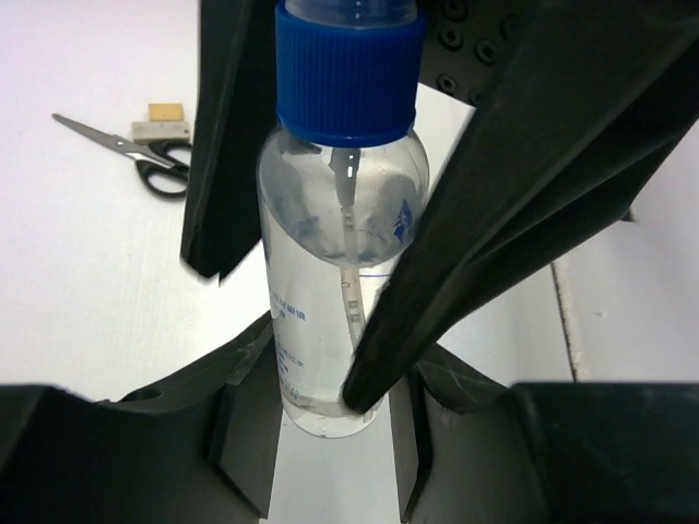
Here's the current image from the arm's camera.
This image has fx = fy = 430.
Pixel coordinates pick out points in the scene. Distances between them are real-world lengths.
Tell me the distance between the point at [216, 328] and the point at [654, 222]. -> roughly 21.4in
How far is the point at [378, 490] from where the picture was taken? -> roughly 14.3in
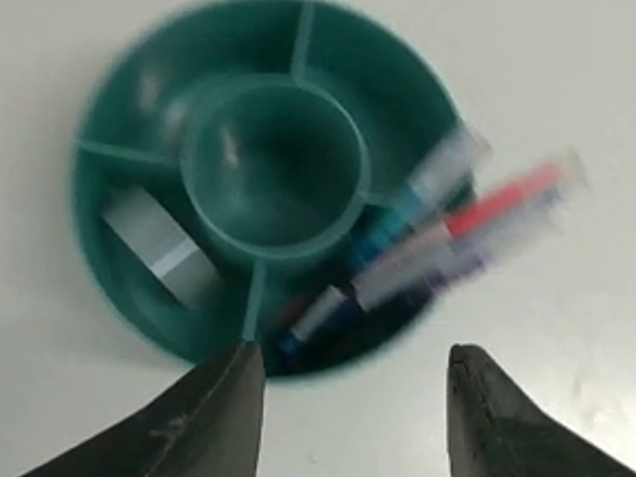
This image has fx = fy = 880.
Tell me the distance between the point at [425, 206] and the point at [88, 14]. -> roughly 8.4in
How far is the point at [425, 206] from where the picture was taken? -> roughly 12.4in
